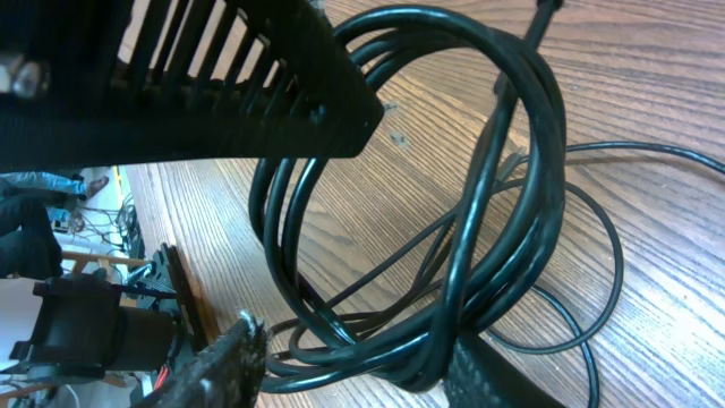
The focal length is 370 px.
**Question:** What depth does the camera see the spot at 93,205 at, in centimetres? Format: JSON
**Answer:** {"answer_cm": 309.6}

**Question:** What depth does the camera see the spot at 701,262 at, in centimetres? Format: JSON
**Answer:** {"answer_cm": 20.7}

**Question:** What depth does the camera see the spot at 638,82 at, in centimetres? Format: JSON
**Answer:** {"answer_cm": 26.0}

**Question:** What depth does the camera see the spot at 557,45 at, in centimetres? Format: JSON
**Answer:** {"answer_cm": 30.6}

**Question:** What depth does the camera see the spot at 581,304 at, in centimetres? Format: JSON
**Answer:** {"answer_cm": 23.1}

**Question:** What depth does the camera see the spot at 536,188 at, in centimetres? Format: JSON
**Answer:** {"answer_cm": 9.0}

